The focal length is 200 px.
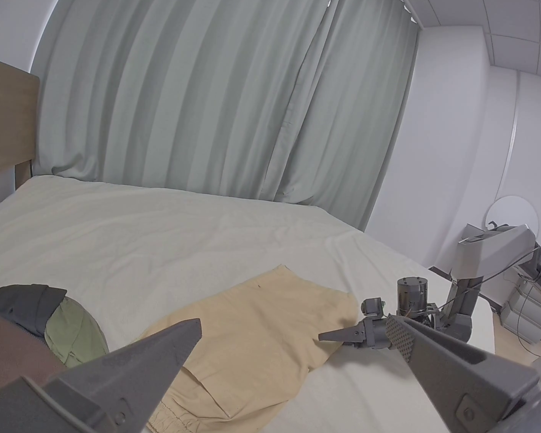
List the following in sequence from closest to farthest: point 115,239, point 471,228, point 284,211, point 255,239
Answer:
point 115,239
point 255,239
point 284,211
point 471,228

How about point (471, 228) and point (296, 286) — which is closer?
point (296, 286)

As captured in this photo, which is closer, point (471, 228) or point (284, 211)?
point (284, 211)

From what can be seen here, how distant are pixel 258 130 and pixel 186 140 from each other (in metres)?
0.450

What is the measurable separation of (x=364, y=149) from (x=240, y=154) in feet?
3.871

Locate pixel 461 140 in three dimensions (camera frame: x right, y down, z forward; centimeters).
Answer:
(189.9, -79.5, 137.2)

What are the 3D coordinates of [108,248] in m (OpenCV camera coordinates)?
(-0.406, 0.076, 0.415)

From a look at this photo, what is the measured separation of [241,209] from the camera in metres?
1.067

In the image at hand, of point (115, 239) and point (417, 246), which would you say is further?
point (417, 246)

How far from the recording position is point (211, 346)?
0.245 meters

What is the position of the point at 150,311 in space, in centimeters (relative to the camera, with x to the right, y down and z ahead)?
(-21.8, 16.6, 30.4)

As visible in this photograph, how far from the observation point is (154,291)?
1.152 feet

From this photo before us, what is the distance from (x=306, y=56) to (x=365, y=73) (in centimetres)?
63.9

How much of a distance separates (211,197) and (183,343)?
109.9 cm

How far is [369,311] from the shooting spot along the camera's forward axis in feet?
1.063

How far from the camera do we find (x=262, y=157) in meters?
1.318

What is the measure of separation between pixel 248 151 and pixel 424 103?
1962 millimetres

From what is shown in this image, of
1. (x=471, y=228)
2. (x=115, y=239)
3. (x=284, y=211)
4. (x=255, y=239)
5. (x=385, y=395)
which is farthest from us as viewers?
(x=471, y=228)

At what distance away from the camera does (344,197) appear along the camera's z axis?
1842 mm

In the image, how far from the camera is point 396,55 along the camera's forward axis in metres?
1.402

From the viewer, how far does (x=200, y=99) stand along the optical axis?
0.963 metres

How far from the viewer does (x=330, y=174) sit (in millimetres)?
1644

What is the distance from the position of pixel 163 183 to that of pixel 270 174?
0.692 meters
